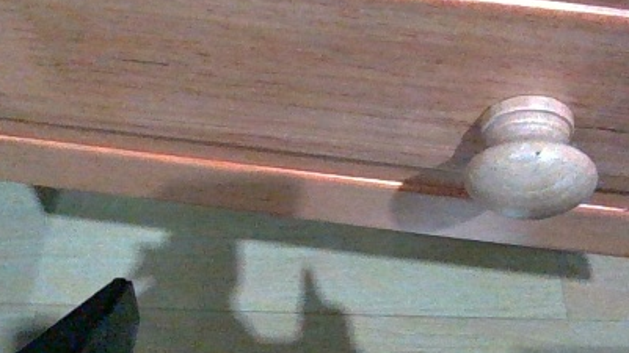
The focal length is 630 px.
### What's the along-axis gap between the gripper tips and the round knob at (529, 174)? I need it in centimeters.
About 2.5 cm, forward only.

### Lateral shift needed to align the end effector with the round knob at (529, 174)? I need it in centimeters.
Should be 2.9 cm to the right.

